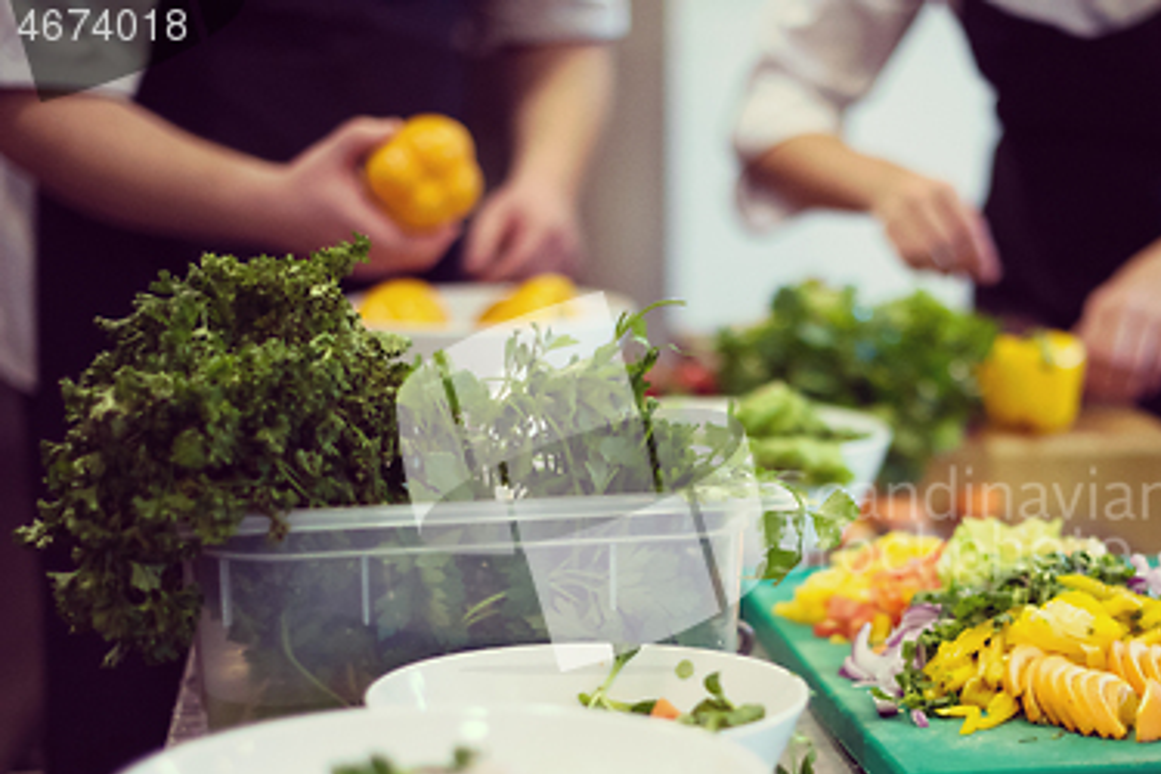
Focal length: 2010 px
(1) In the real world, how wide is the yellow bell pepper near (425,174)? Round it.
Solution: 3 in
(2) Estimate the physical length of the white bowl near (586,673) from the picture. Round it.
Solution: 8 in
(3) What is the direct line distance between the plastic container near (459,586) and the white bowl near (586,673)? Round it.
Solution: 3 in
